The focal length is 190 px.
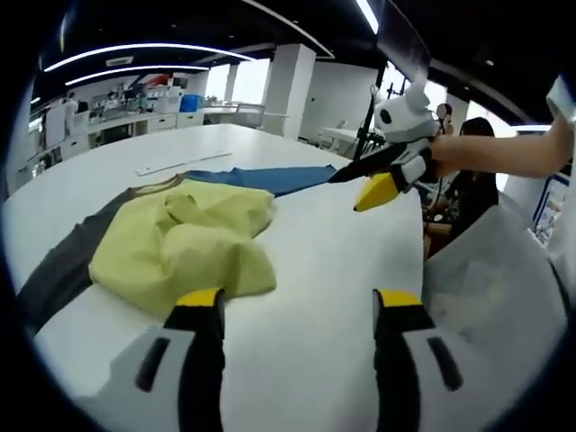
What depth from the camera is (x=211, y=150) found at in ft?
1.822

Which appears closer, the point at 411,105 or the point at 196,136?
the point at 411,105

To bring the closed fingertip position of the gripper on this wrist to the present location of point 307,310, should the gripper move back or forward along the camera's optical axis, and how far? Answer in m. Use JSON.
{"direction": "forward", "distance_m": 0.049}

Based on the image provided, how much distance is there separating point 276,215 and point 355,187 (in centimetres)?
27.9

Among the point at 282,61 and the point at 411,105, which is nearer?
the point at 411,105

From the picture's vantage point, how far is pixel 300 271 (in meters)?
0.218

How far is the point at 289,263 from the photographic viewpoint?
0.742ft

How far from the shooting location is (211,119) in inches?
114.66

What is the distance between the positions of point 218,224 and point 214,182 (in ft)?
0.509

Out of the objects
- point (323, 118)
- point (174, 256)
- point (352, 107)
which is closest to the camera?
point (174, 256)

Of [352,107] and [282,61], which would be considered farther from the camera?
[352,107]

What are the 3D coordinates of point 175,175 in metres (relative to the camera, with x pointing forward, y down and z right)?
(0.354, -0.077, -0.269)

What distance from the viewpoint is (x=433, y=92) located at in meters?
3.156

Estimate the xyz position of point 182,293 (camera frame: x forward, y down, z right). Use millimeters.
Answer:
(124, 68, -93)

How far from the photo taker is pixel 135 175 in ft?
1.083

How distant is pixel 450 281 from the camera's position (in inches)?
7.98

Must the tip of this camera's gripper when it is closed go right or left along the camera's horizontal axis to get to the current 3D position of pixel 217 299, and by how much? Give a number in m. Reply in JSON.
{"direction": "left", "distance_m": 0.042}

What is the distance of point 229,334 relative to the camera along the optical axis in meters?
0.133

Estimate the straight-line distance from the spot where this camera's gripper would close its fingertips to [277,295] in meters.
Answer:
0.072

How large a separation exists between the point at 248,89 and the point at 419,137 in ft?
21.189

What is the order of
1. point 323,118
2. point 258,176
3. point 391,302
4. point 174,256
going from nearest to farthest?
point 391,302
point 174,256
point 258,176
point 323,118

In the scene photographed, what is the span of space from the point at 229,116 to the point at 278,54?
2575 mm

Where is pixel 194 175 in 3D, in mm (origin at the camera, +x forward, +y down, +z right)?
(365, -75, -219)

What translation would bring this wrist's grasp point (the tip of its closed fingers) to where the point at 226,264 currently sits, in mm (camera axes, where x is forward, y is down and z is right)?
(39, -1, -62)

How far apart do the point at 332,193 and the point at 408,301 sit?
35.7cm

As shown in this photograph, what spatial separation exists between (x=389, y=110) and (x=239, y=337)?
1.020 ft

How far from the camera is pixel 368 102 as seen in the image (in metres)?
4.181
